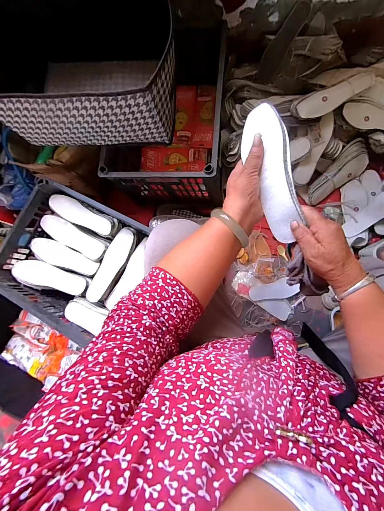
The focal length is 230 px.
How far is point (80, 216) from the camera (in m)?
0.679
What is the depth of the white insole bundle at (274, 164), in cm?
35.3
